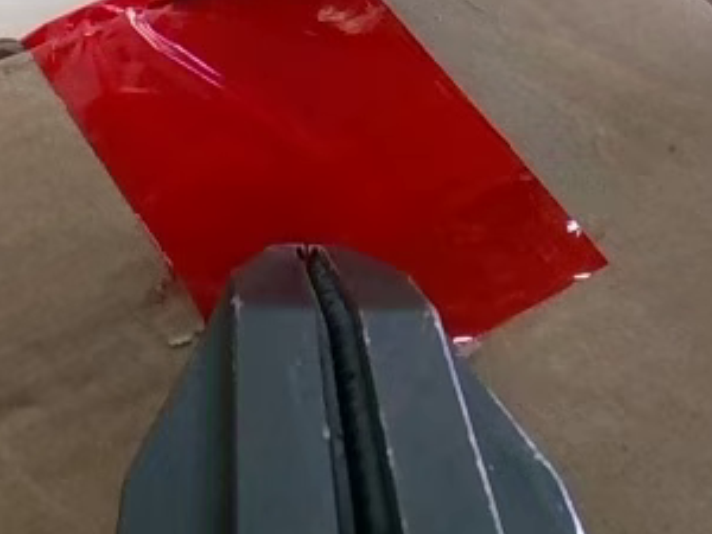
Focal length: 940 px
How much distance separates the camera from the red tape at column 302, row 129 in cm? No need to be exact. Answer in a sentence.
The red tape at column 302, row 129 sits about 13 cm away.

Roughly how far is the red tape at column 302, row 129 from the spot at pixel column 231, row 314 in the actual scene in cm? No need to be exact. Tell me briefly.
Estimated: 5 cm.

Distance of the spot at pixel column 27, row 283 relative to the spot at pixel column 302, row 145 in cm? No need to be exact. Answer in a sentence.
I get 4 cm.

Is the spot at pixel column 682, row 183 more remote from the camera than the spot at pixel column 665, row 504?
yes

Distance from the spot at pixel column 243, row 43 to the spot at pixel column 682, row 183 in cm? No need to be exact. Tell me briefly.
Around 6 cm, point to point.

